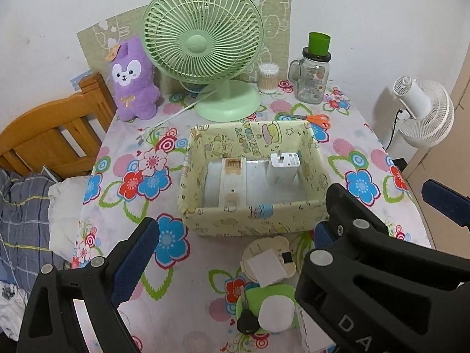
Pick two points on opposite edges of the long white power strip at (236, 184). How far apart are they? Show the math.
True span ≈ 4.4 cm
Edge pixels: (220, 184), (246, 184)
Span in pixels = 246 - 220 = 26 px
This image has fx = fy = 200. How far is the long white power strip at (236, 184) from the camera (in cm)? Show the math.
Distance = focal length · true span / span in pixels = 200 · 4.4 / 26 = 33.8 cm
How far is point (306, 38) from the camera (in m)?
0.49
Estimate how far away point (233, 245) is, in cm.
30.1
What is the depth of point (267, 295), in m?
0.24
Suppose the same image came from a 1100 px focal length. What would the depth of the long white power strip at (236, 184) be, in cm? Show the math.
Distance = focal length · true span / span in pixels = 1100 · 4.4 / 26 = 186.2 cm
